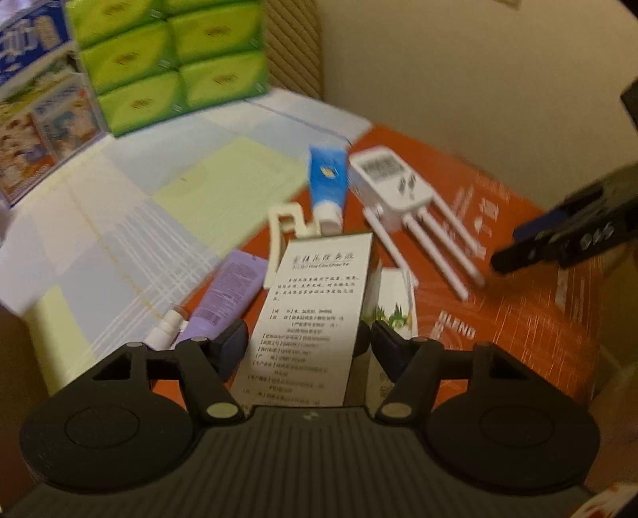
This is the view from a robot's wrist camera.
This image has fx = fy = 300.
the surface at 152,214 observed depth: 28.8 centimeters.
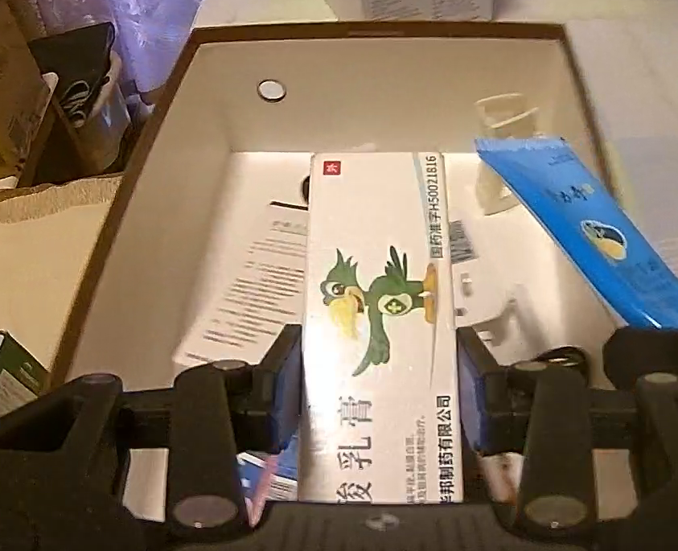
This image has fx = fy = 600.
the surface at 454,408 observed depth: 13.7 centimeters.
